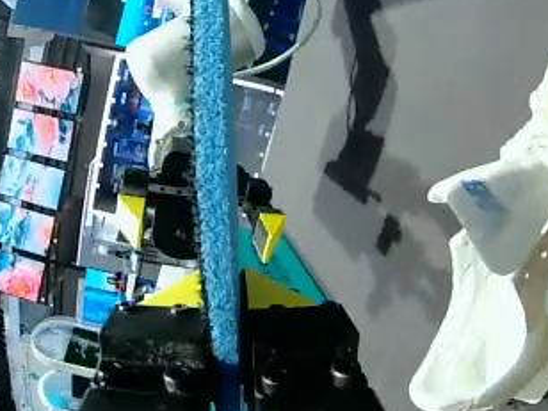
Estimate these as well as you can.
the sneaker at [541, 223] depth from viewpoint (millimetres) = 165
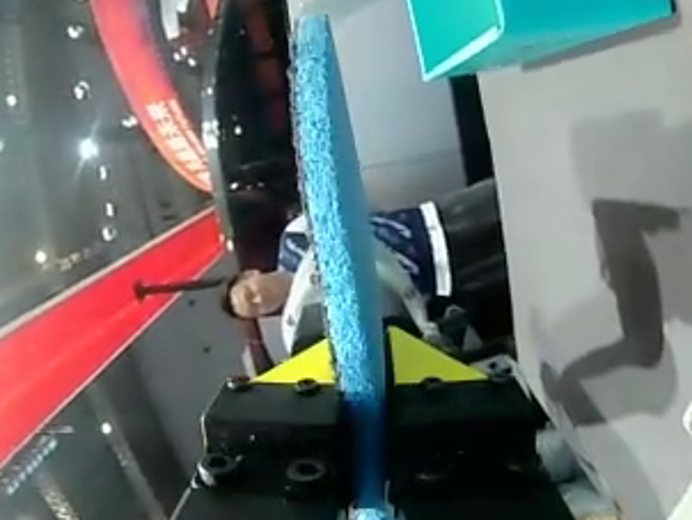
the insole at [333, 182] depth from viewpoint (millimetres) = 88
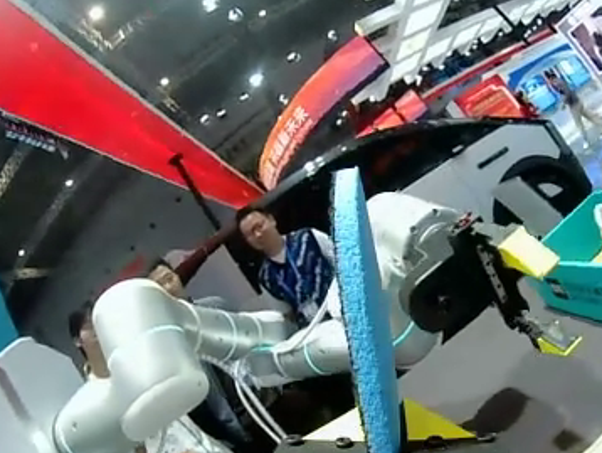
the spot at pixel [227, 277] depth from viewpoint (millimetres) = 2876
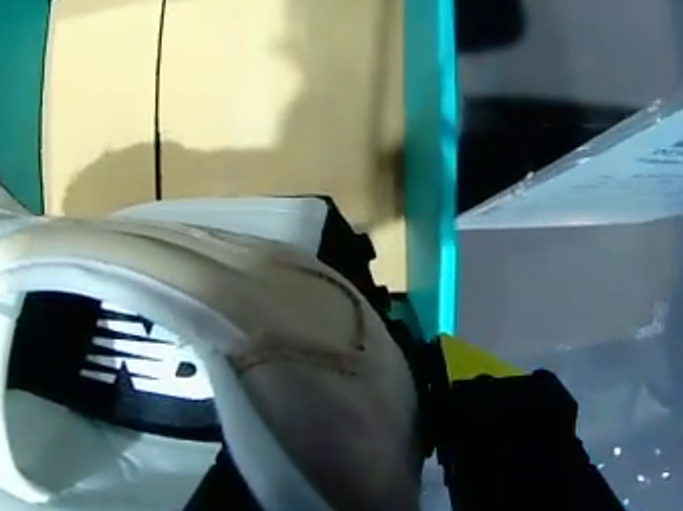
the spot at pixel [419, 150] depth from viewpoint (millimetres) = 267
